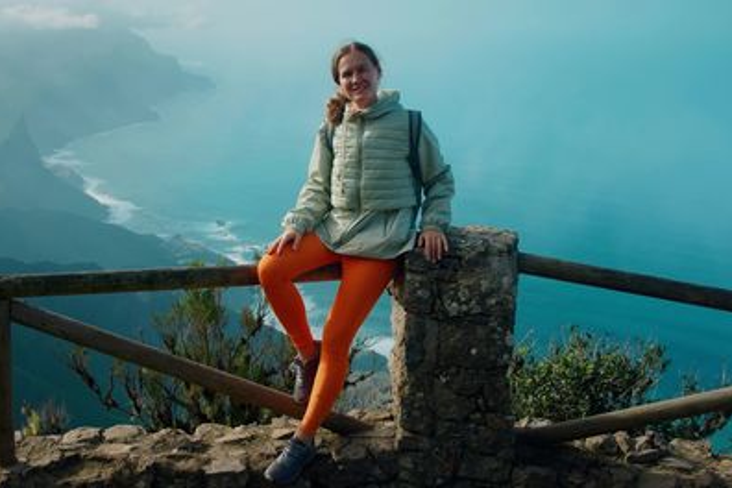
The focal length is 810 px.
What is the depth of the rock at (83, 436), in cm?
398.2
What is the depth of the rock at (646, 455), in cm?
394.9
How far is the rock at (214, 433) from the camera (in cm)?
407.4
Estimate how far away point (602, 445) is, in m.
4.043
